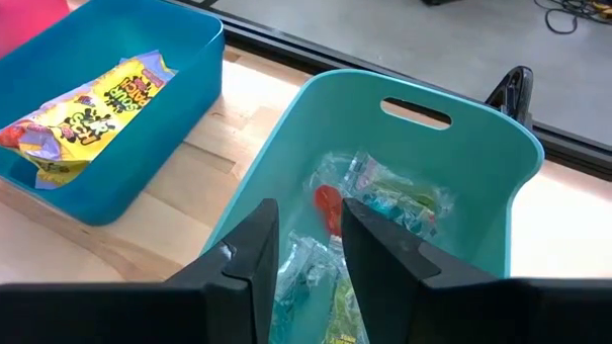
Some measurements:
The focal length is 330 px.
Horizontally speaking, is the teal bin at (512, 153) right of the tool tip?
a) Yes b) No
a
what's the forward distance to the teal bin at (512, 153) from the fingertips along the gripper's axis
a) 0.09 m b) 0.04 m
a
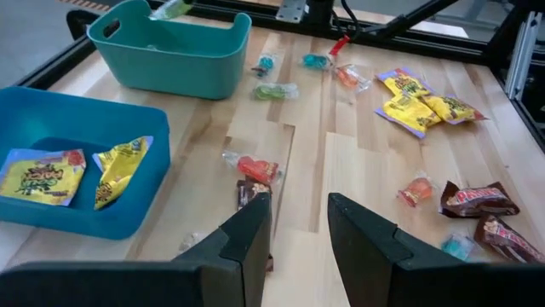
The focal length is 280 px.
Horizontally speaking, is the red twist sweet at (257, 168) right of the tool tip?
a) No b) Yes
a
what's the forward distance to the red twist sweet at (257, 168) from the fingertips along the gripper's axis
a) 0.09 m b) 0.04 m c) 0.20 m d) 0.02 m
c
